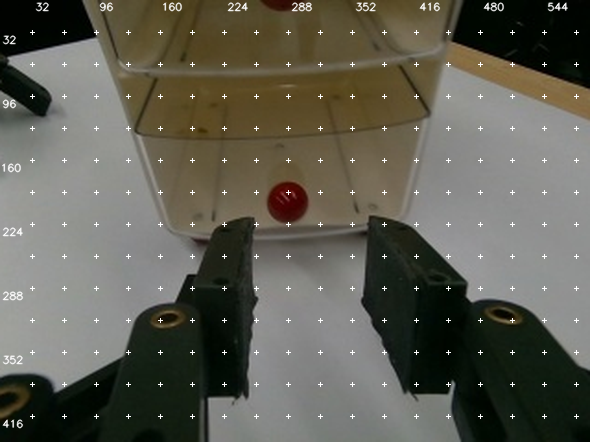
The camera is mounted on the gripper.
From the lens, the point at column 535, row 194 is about 25.8 cm away.
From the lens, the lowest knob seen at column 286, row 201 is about 16.8 cm away.
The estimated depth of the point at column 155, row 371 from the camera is 5.7 cm.
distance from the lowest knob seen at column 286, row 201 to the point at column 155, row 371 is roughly 11.6 cm
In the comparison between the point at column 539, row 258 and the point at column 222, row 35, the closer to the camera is the point at column 222, row 35.
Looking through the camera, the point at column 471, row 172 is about 27.5 cm away.
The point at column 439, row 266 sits 8.0 cm from the camera.
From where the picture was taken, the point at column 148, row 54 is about 14.2 cm away.
